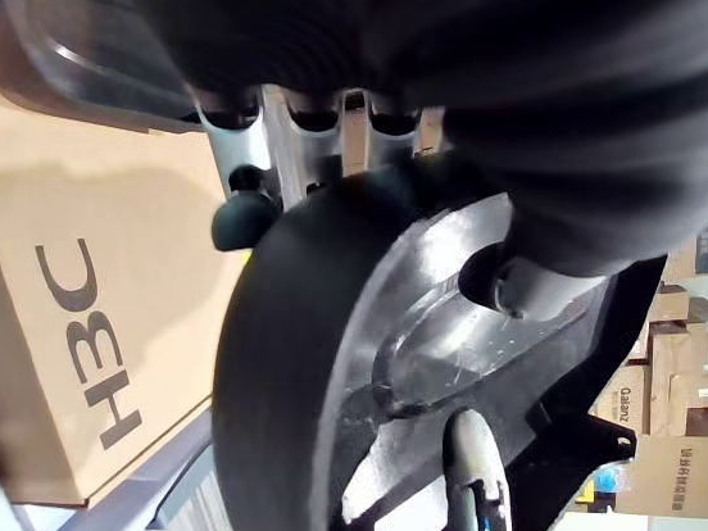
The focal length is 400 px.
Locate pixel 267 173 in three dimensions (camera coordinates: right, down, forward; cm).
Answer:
(-2.7, -2.9, 12.8)

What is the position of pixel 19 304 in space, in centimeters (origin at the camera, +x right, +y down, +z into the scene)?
(-21.2, 2.5, 25.8)

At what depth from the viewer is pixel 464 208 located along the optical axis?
4.07 inches

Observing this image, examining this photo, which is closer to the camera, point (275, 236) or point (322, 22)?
point (322, 22)

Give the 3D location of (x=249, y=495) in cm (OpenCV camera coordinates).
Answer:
(-2.6, 5.8, 9.8)

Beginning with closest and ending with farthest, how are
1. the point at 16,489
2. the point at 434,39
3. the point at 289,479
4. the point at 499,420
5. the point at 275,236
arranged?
the point at 434,39 < the point at 289,479 < the point at 275,236 < the point at 499,420 < the point at 16,489

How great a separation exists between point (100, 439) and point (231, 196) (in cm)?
27.7

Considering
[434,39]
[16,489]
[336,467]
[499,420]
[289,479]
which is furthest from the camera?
[16,489]

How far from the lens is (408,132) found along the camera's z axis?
0.144 metres

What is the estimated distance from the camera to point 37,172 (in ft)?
0.913

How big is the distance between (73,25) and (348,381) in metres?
0.353

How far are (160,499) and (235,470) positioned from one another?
13.91 inches

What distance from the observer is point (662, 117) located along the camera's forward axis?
0.055 m

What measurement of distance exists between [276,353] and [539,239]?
63 millimetres

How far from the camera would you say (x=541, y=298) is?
94 millimetres

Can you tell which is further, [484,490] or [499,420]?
[499,420]

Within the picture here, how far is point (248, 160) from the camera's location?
124 mm

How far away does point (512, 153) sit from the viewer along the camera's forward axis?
0.226ft

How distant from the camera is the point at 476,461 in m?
0.128

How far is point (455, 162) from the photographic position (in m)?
0.113

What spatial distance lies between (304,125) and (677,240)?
0.101m

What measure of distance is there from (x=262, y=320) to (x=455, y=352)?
0.120 metres

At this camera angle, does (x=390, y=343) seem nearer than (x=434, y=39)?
No
